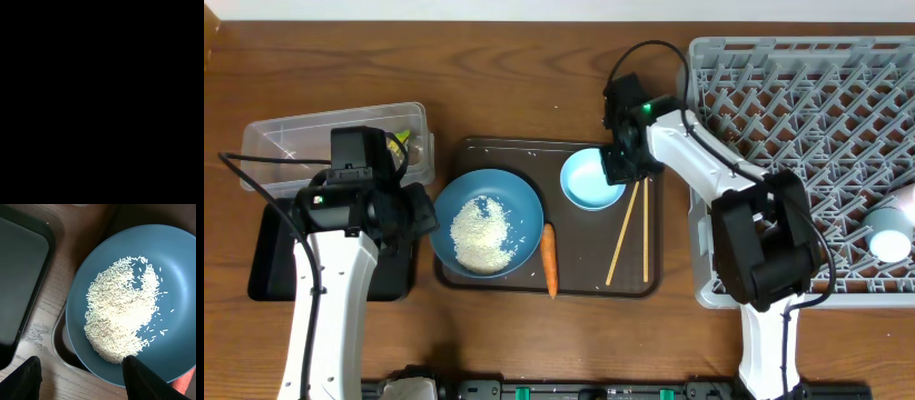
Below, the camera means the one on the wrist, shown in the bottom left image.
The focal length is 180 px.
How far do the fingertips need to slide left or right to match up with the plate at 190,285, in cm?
Laterally, the plate at 190,285 lies away from the gripper tips by 14.9 centimetres to the right.
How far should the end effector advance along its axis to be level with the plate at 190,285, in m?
The remaining forward travel before the fingers are even with the plate at 190,285 is 0.157 metres.
